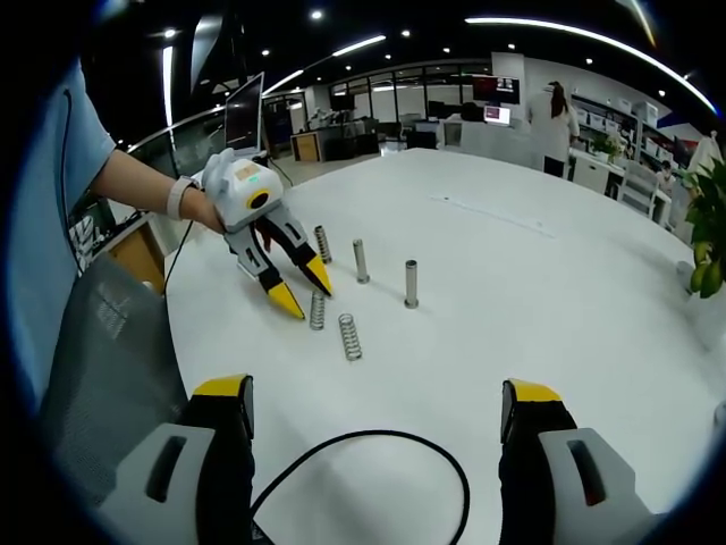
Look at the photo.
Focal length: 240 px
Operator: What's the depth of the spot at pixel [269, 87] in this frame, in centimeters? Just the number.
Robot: 409.7
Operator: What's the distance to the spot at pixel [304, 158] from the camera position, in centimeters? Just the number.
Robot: 463.0
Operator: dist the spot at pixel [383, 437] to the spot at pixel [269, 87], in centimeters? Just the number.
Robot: 668.5
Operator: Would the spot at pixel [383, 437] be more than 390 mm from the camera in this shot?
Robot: no
